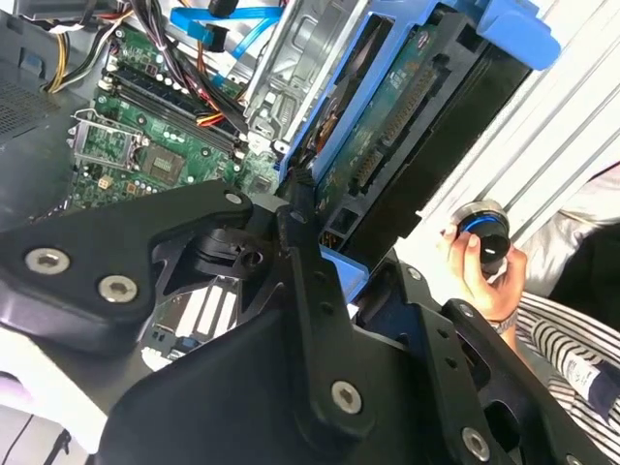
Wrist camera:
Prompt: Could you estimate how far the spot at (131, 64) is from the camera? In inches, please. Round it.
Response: roughly 15 inches

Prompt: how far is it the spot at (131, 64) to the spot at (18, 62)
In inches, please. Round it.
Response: roughly 5 inches

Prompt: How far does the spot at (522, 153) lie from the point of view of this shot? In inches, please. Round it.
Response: roughly 17 inches

